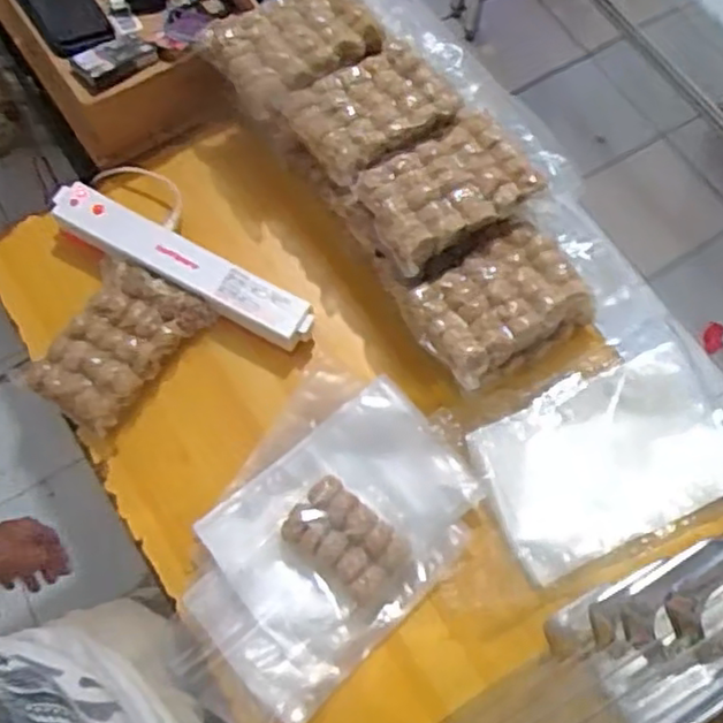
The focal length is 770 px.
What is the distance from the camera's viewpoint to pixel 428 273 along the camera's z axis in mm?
875

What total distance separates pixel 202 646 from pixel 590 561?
0.416 m

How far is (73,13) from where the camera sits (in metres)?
1.020

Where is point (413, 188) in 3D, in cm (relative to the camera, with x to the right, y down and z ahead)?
(5.8, -19.0, 85.1)

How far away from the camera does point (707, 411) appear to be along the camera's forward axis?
0.900 metres

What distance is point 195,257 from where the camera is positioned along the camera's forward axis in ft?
3.020

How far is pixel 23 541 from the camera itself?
0.786 meters

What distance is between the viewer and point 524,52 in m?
2.028

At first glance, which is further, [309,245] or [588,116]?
[588,116]

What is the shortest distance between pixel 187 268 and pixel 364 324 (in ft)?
0.729

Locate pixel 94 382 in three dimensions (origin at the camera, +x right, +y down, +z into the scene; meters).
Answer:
(-0.305, 0.024, 0.885)

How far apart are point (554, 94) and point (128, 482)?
1593 mm

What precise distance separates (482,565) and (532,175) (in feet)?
1.416

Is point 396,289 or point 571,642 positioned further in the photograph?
point 396,289

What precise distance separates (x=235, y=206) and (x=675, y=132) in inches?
54.30

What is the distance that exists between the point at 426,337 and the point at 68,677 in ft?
1.619

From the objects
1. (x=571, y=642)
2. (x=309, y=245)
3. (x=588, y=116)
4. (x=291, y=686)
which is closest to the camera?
(x=571, y=642)

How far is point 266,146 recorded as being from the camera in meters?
1.029

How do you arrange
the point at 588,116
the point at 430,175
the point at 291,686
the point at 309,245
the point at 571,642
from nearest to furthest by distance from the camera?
the point at 571,642
the point at 291,686
the point at 430,175
the point at 309,245
the point at 588,116

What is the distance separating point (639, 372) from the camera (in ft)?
2.934

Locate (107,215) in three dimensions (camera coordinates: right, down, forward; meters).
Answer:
(-0.311, -0.178, 0.947)

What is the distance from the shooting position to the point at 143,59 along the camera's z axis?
950mm

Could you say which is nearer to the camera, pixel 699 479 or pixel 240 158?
pixel 699 479
